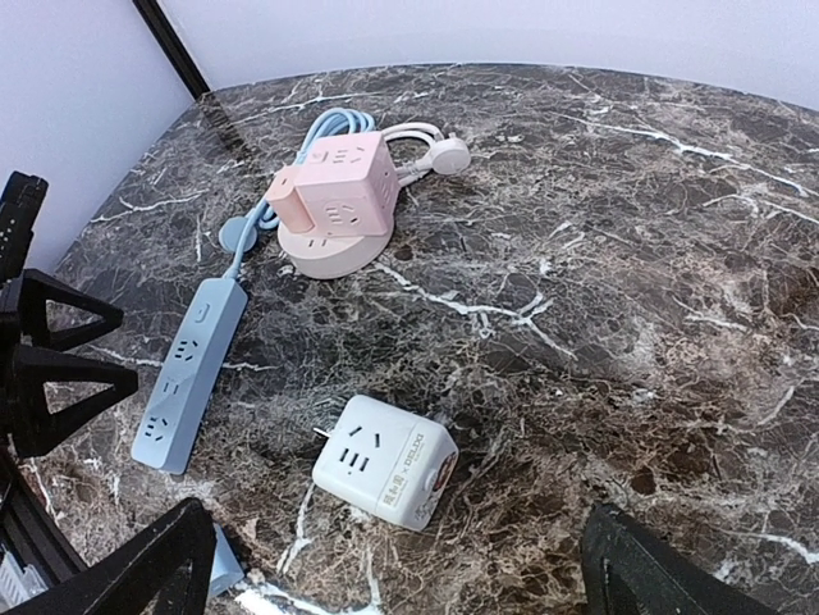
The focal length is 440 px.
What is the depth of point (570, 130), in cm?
39.4
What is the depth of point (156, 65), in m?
0.69
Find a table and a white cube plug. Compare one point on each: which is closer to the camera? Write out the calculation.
Table: at (616, 256), depth ≈ 30.2 cm
White cube plug: at (384, 465), depth ≈ 20.9 cm
Compare the depths: 20.9 < 30.2
Closer: white cube plug
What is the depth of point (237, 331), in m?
0.37
